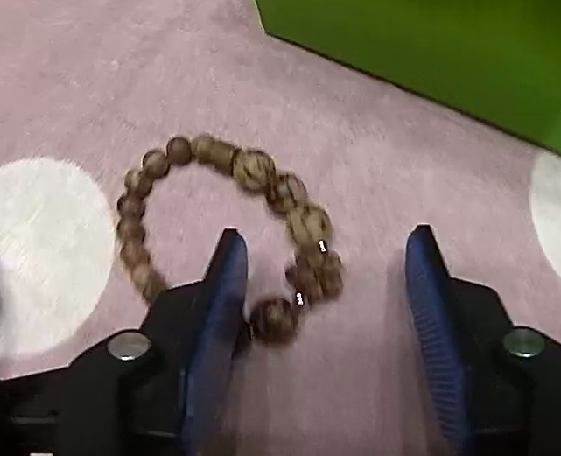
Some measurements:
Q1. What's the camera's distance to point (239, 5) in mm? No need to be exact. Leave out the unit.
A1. 188

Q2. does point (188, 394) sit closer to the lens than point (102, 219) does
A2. yes

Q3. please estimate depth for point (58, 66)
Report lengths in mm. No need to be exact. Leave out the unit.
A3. 193

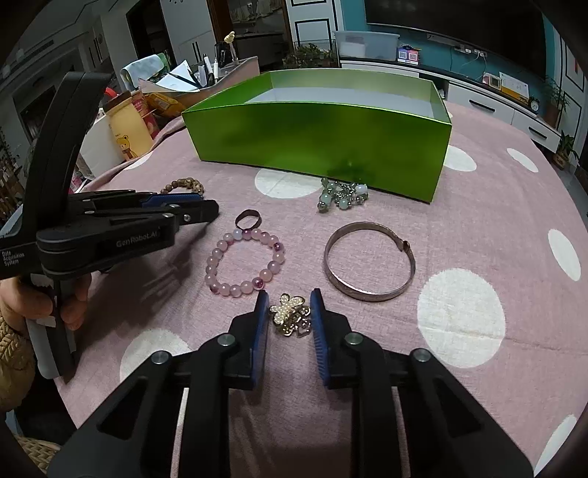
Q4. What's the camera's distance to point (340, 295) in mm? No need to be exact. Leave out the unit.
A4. 131

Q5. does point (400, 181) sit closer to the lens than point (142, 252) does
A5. no

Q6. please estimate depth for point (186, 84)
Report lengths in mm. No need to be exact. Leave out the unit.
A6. 367

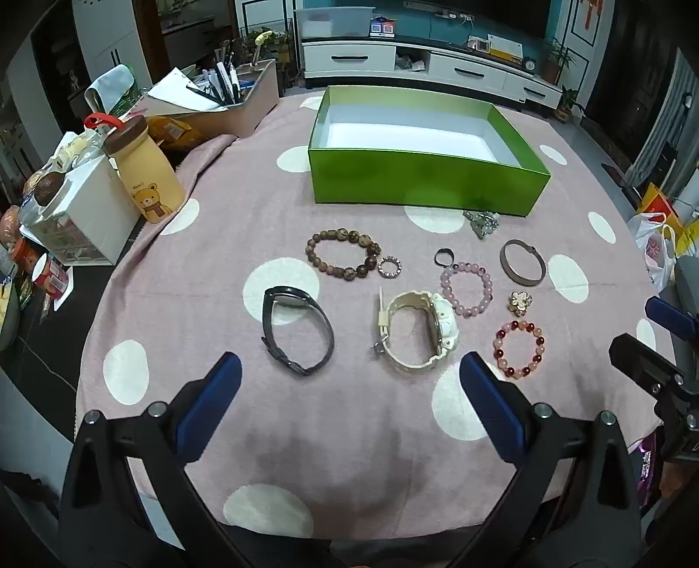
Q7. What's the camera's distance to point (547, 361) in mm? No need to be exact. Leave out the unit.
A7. 199

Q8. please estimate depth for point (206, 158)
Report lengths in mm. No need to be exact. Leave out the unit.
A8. 336

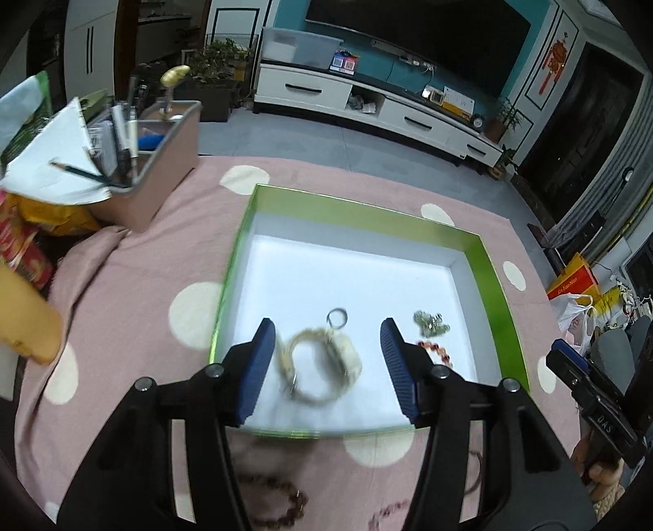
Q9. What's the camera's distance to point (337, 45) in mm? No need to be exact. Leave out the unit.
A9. 1106

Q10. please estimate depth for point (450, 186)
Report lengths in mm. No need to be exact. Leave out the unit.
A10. 1559

